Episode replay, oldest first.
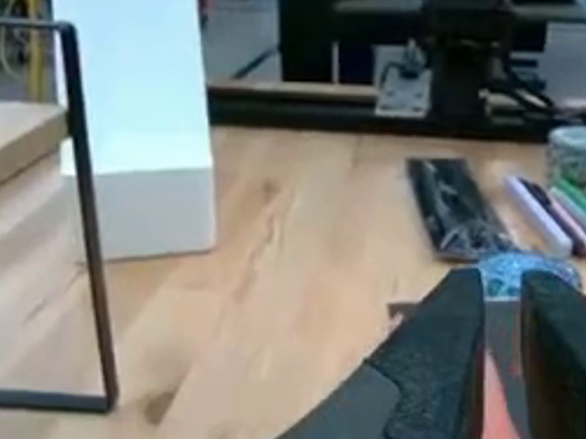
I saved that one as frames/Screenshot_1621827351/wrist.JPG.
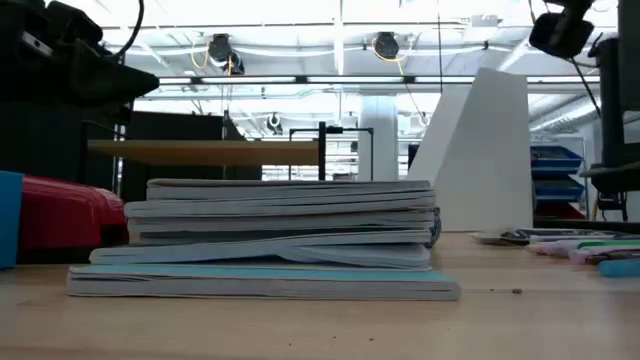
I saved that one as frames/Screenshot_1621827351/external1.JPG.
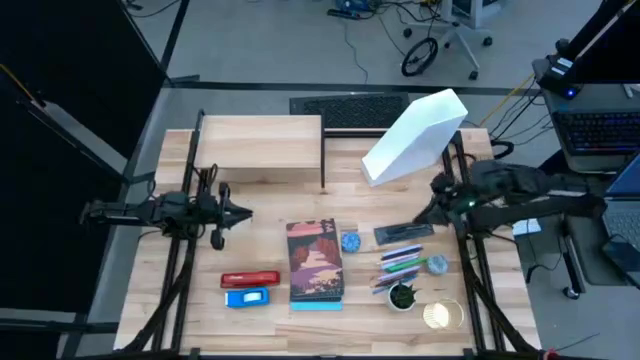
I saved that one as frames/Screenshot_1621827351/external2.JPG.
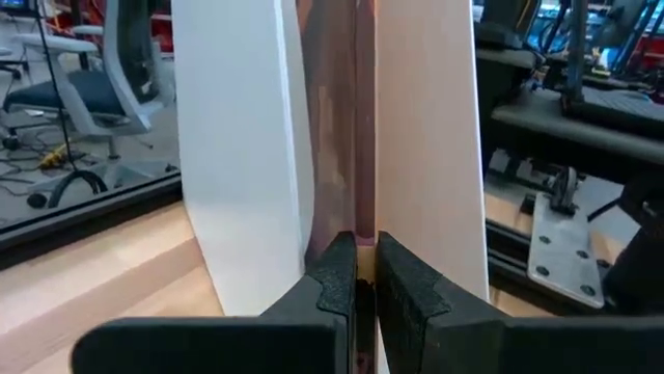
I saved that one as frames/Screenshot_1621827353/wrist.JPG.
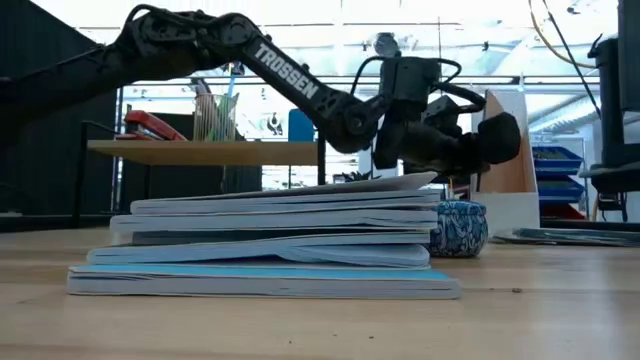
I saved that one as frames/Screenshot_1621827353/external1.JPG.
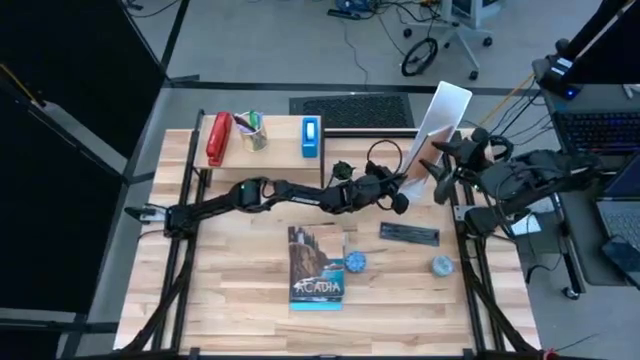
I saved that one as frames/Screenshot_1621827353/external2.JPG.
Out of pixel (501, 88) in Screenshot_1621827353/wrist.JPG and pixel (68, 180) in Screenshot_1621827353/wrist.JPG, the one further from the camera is pixel (68, 180) in Screenshot_1621827353/wrist.JPG.
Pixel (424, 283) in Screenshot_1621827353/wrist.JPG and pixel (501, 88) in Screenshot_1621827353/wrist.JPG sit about 56 centimeters from each other.
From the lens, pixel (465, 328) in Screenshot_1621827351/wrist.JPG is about 8 centimeters away.
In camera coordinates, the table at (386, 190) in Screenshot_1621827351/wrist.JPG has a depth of 62 centimeters.
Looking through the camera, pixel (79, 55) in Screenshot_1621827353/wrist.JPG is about 126 centimeters away.
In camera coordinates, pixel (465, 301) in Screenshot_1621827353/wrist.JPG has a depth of 6 centimeters.
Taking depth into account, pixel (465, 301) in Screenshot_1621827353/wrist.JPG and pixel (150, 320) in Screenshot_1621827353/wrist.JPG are 5 centimeters apart.
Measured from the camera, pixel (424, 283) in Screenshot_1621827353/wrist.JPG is 7 centimeters away.
